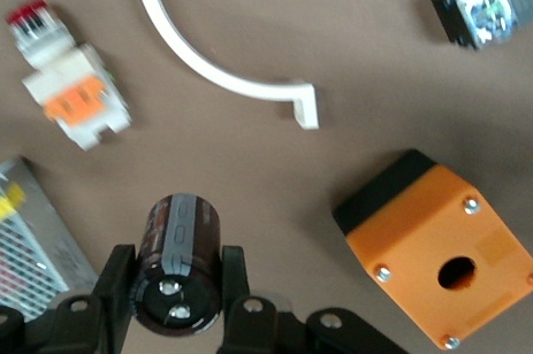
**Question:** the stubby black cylindrical capacitor seen at 174,295 how wide
**Answer:** approximately 2.6 centimetres

**Question:** What's the range from the camera to the stubby black cylindrical capacitor seen at 174,295?
**Answer:** approximately 13.6 centimetres

**Question:** Could you tell me how long the stubby black cylindrical capacitor seen at 174,295 is in the real world?
**Answer:** approximately 5.0 centimetres

